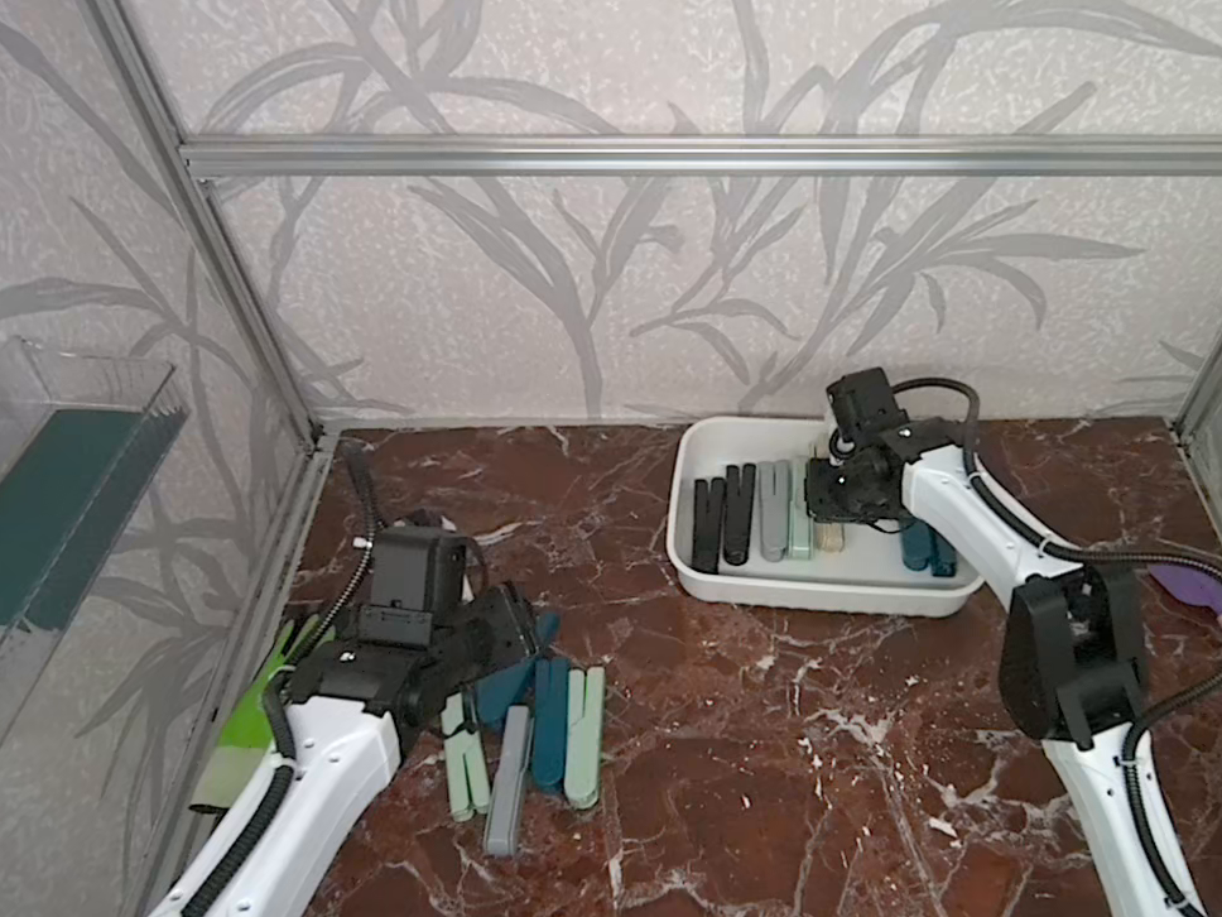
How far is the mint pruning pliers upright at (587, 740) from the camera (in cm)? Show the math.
Opposite edges: (587, 672), (587, 807)
True span ~ 13.8 cm
Span in the image = 807 - 672 = 135 px
Focal length ~ 930 px
Depth = focal length * true span / span in the image = 930 * 13.8 / 135 = 95.1 cm
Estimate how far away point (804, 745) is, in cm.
94.8
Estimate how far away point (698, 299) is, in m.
1.128
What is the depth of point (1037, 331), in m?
1.171
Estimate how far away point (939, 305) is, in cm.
113.8
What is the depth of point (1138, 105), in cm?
95.0
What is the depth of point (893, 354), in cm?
119.1
